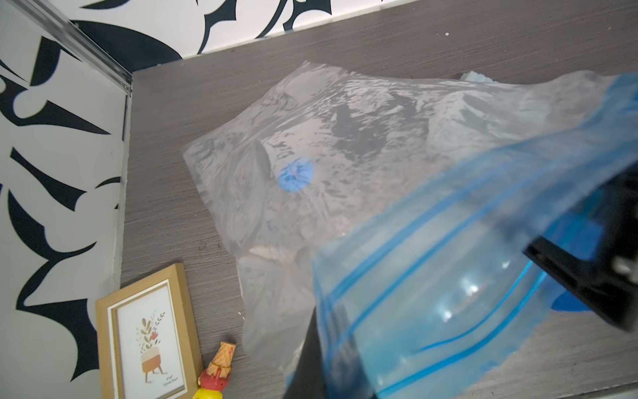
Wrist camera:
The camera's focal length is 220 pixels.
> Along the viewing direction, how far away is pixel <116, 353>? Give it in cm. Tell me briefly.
Seen from the camera, pixel <116, 353> lies at a depth of 33.6 centimetres.
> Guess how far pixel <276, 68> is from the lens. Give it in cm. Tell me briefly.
Pixel <276, 68> is at a depth of 49.7 centimetres.
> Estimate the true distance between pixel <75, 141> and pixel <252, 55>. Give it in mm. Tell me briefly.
Going straight from pixel <75, 141> to pixel <252, 55> covers 396 millimetres.
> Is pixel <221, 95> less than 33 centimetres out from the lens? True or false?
False
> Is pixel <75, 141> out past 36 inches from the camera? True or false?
False
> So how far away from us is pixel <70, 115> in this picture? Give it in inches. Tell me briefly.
The distance from the camera to pixel <70, 115> is 17.7 inches.
